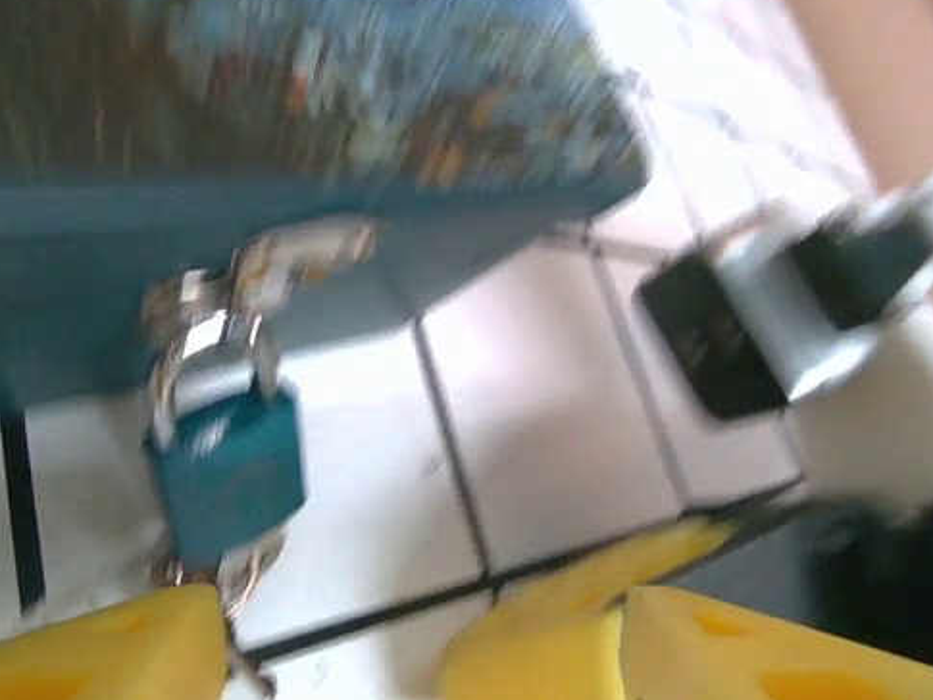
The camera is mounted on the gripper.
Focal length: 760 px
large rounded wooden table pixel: Not in this picture.
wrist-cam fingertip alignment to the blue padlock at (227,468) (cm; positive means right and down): [-3.0, -0.3]
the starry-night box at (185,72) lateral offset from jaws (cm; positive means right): -2.6
